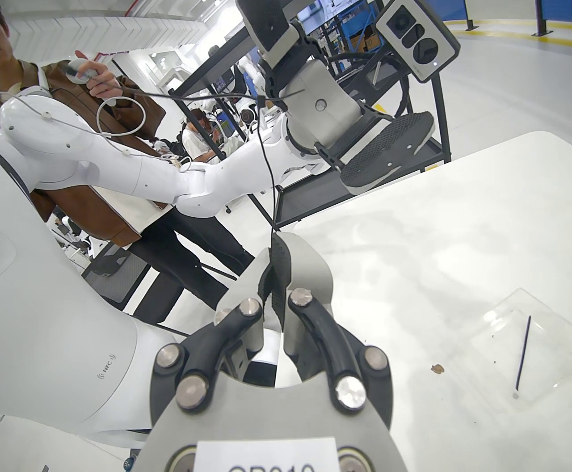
Depth to the point at 154,236, please. I need it in metres. Just the number. Answer: 0.792
Could you tell me how far apart the white sticker near 267,453 and the small brown crumb near 437,368 really are (metres)? Just the number. Answer: 0.308
how much further is the small brown crumb near 437,368 than the point at 423,78 from the cam
I need it in metres. Just the number. Answer: 0.090
